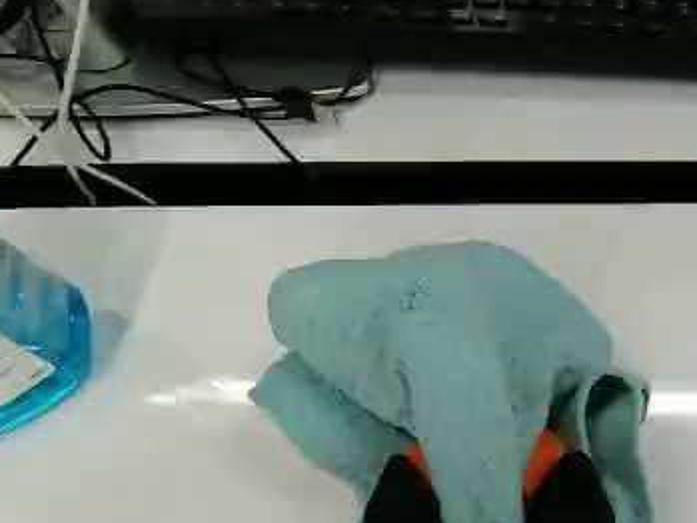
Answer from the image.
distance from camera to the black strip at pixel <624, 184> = 26 cm.
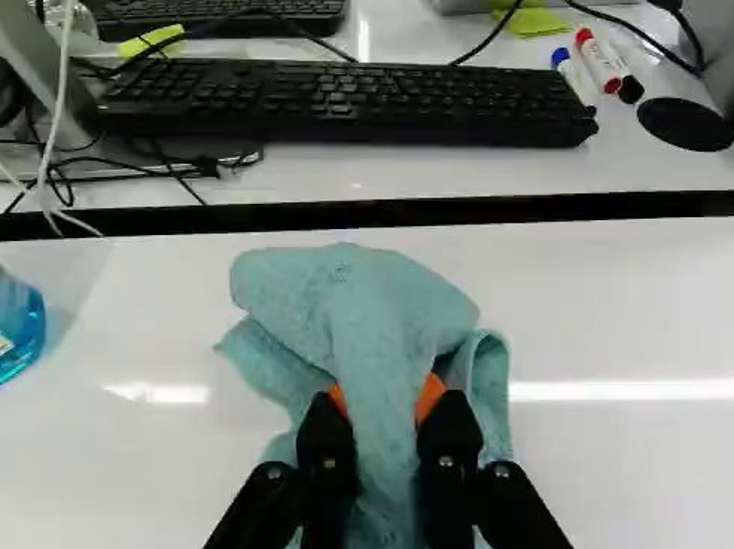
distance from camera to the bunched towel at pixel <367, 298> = 13 cm.
